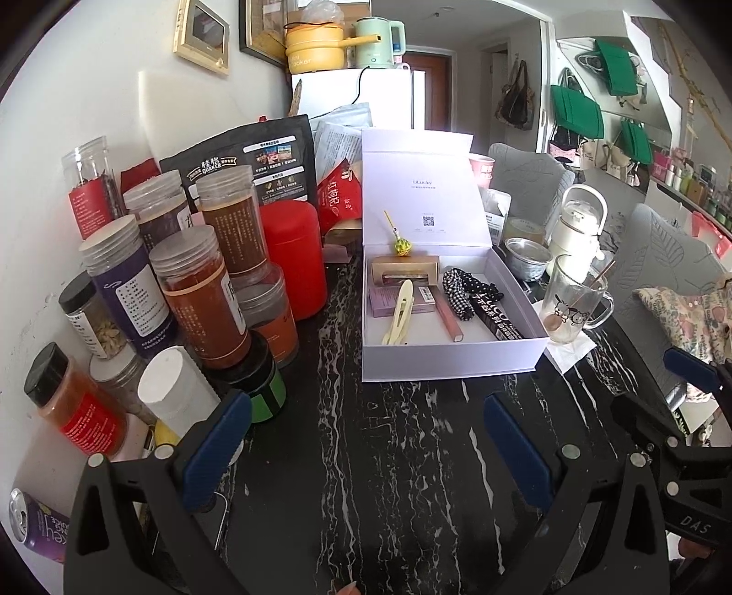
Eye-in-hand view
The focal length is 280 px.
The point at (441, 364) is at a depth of 29.5 cm.
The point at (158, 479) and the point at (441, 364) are 28.3 cm apart.
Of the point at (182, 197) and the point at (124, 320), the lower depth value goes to the point at (124, 320).
